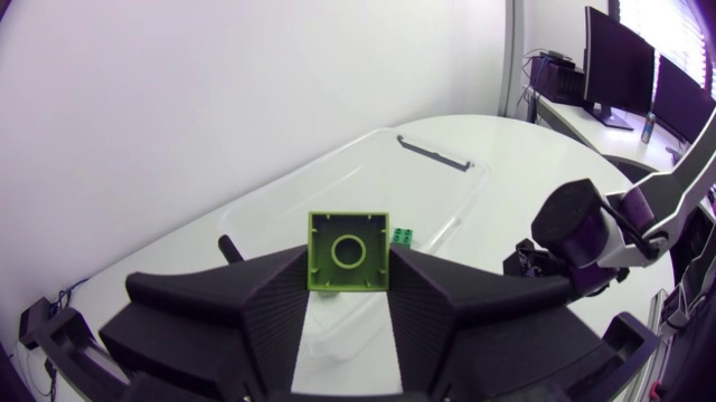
Does the lime green brick @ column 348, row 251 or the surface at column 153, row 243 sit farther from the camera?
Answer: the surface at column 153, row 243
Now determine: the surface at column 394, row 77 or the surface at column 323, row 372, which is farther from the camera?
Answer: Looks like the surface at column 394, row 77.
How far apart, point to point, are the surface at column 322, row 287 and the lime green brick @ column 348, row 251?
Answer: ~18 mm
I want to know how far the surface at column 172, row 152 is from the camera.
Answer: The surface at column 172, row 152 sits about 439 mm away.
Compare the depth of the surface at column 414, row 72 and the surface at column 290, row 30; which is closer to the camera?
Answer: The surface at column 290, row 30.
